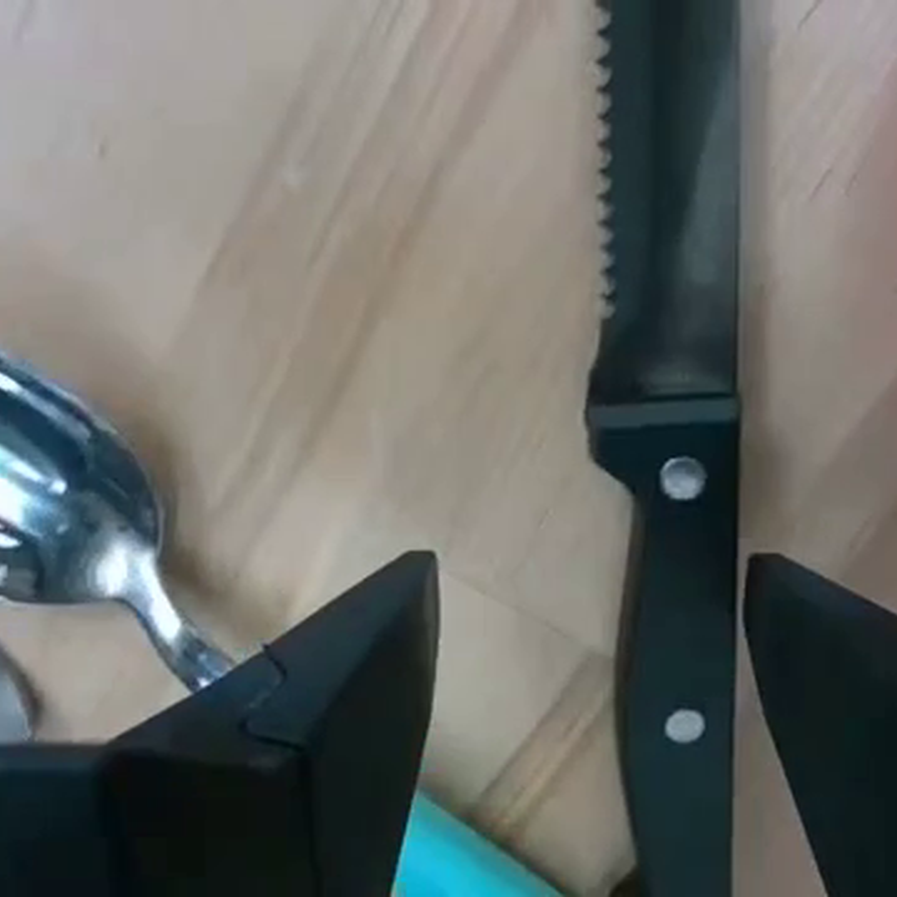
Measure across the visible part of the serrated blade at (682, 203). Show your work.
Physical span ≈ 1.6 cm
Edge pixels: (607, 201), (739, 205)
Apparent span = sqrt((739 - 607)^2 + (205 - 201)^2) = 132 px
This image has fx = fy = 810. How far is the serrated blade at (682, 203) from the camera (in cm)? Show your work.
Depth = focal length * physical span / apparent span = 810 * 1.6 / 132 = 9.8 cm
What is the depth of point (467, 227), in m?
0.104
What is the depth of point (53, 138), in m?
0.100
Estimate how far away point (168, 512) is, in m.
0.117
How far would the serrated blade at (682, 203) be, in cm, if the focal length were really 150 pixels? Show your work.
Depth = focal length * physical span / apparent span = 150 * 1.6 / 132 = 1.8 cm
